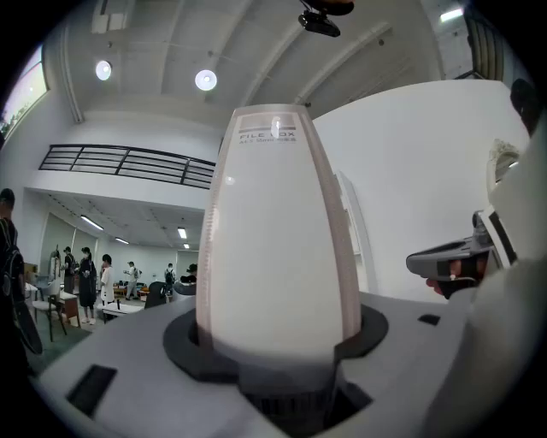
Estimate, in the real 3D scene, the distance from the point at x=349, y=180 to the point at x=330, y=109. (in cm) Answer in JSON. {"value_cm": 297.4}
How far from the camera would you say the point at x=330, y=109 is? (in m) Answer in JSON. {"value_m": 2.519}
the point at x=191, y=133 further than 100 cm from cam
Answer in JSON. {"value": true}
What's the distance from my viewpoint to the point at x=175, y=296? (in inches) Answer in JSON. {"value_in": 44.6}
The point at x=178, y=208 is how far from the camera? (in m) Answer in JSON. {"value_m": 2.125}
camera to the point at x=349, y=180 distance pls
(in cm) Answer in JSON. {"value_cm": 102.4}
